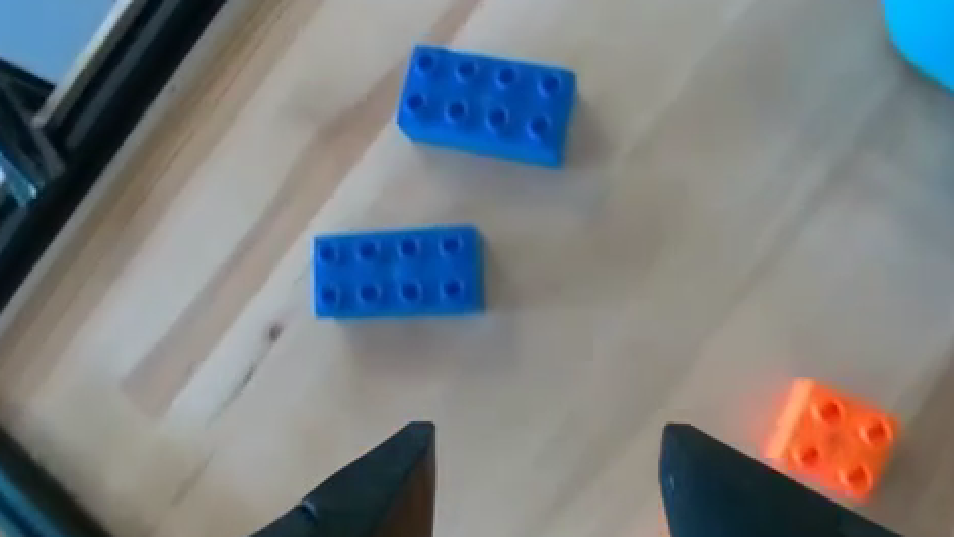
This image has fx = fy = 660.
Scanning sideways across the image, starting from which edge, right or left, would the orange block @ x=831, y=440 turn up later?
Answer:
left
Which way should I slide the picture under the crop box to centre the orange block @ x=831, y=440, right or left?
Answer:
left
